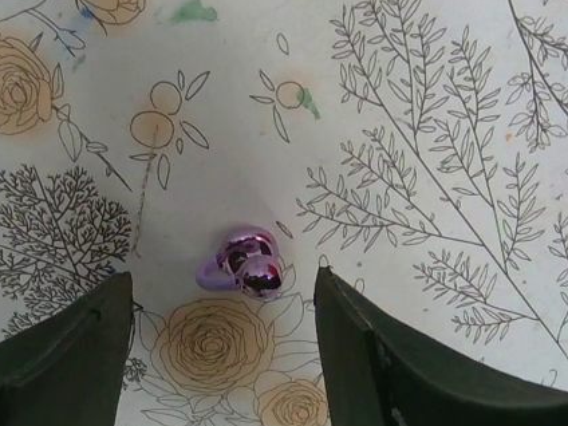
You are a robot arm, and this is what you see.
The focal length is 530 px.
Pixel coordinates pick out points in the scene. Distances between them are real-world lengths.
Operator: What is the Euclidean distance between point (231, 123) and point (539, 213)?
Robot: 109 millimetres
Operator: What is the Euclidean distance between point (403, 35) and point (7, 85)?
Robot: 115 millimetres
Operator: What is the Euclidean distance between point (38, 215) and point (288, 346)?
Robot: 95 millimetres
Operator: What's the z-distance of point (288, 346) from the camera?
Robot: 186 millimetres
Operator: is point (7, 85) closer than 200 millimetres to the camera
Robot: yep
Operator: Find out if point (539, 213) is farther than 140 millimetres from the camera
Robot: yep
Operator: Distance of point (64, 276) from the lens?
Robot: 162 millimetres
